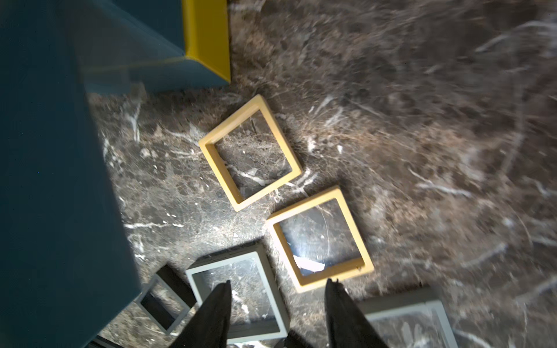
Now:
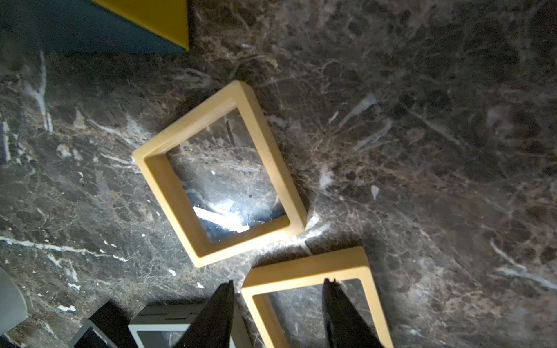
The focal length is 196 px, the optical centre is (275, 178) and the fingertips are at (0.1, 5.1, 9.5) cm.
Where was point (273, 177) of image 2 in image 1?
[282, 146]
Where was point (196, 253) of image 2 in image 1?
[236, 201]
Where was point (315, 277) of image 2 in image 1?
[310, 202]
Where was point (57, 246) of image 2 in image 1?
[130, 225]
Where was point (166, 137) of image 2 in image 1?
[215, 133]
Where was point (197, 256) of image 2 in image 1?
[237, 203]
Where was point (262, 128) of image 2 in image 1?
[274, 119]
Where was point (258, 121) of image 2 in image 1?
[271, 115]
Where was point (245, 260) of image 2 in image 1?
[266, 208]
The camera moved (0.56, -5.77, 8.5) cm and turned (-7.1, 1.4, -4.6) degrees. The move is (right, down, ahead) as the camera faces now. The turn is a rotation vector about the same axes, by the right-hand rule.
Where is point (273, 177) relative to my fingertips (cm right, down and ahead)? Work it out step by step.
In image 1: (282, 146)
Lens distortion: small
Corrected for the turn = (282, 146) rotated by (7.1, -1.4, 4.6) degrees = (281, 121)
Disparity in y = 121 - 177 = -56 px
Pixels from centre = 121 - 178 = -57 px
Depth = (focal length * move down - pixels from centre * move ahead) / disparity = (196 * (-5.77) - (-57) * 8.5) / (-56) = (-1130.92 - (-484.5)) / (-56) = -646.42 / (-56) = 11.5 cm
Right of the camera = (x - centre x) * depth / focal length = (273 - 275) * 11.5 / 196 = -0.1 cm
Down from the camera = (y - centre y) * depth / focal length = (177 - 178) * 11.5 / 196 = -0.1 cm
From the fingertips = (right, down, depth) - fingertips = (-0.1, -0.1, 11.5) - (0.1, 5.1, 9.5) = (-0.2, -5.2, 2.0) cm
Between the fingers? no
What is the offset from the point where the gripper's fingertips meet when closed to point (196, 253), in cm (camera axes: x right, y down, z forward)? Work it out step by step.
In image 1: (236, 201)
Lens distortion: small
Corrected for the turn = (236, 201) rotated by (7.1, -1.4, 4.6) degrees = (230, 173)
Disparity in y = 173 - 253 = -80 px
Pixels from centre = 173 - 178 = -5 px
Depth = (focal length * move down - pixels from centre * move ahead) / disparity = (196 * (-5.77) - (-5) * 8.5) / (-80) = (-1130.92 - (-42.5)) / (-80) = -1088.42 / (-80) = 13.6 cm
Right of the camera ~ -5.5 cm
Down from the camera ~ 4.9 cm
From the fingertips = (right, down, depth) - fingertips = (-5.5, 4.9, 13.6) - (0.1, 5.1, 9.5) = (-5.6, -0.2, 4.1) cm
Between the fingers? no
